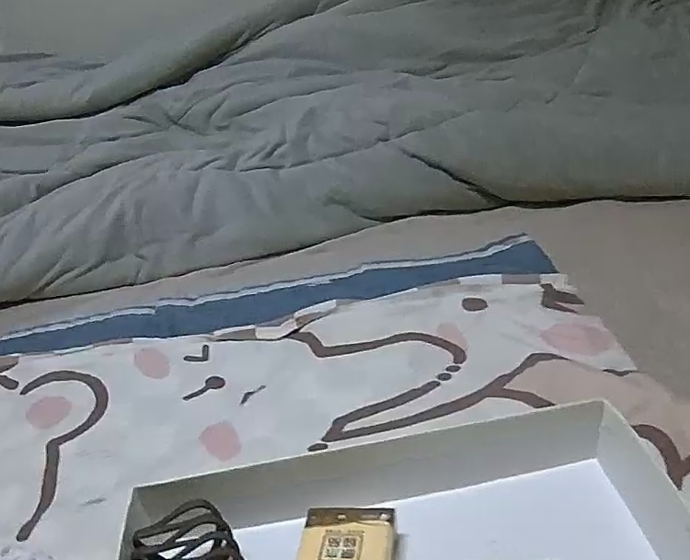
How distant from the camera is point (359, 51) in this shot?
1029mm

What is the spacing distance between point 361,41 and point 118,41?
1.560 ft

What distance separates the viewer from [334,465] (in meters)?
0.410

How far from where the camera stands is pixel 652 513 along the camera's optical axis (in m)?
0.360

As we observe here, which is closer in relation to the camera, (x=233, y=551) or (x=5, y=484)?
(x=233, y=551)

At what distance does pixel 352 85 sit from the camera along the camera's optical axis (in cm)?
93.7

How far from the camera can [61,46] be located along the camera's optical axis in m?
1.170

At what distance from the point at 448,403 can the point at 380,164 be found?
0.398 metres

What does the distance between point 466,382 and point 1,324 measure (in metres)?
0.543

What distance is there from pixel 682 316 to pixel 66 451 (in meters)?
0.565

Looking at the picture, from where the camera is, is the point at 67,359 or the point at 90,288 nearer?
the point at 67,359

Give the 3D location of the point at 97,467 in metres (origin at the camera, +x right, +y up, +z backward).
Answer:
(-0.188, -0.136, -0.479)

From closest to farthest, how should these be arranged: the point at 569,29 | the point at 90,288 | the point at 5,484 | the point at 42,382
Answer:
the point at 5,484, the point at 42,382, the point at 90,288, the point at 569,29

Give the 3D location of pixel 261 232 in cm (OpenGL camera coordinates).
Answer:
(-9.7, 5.7, -80.2)

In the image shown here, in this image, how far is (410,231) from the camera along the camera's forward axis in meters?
0.811

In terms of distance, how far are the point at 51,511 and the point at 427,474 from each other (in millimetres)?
268

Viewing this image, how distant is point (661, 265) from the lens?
0.691 metres

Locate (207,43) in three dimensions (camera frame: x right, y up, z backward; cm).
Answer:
(-22.3, 39.5, -106.9)

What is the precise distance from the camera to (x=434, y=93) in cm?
88.6

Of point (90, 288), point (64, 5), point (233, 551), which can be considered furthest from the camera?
point (64, 5)

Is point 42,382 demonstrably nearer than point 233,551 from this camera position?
No

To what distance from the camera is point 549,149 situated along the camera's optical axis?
838 millimetres

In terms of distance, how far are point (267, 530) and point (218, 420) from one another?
0.131 m
